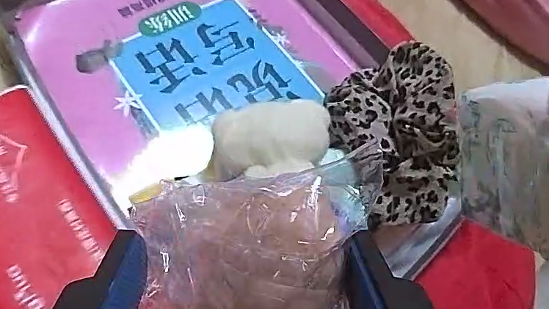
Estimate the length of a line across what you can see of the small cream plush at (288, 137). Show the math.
Actual size ≈ 6.0 cm
Edge pixels: (213, 143), (329, 134)
Size in the image = √((329 - 213)² + (143 - 134)²) = 116 px
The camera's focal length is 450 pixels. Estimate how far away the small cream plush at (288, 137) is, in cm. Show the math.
Depth = focal length · actual size / size in the image = 450 · 6.0 / 116 = 23.3 cm
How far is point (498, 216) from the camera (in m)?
0.144
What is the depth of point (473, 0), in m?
0.424
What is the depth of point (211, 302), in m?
0.110
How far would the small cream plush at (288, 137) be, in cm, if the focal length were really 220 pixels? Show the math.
Depth = focal length · actual size / size in the image = 220 · 6.0 / 116 = 11.4 cm
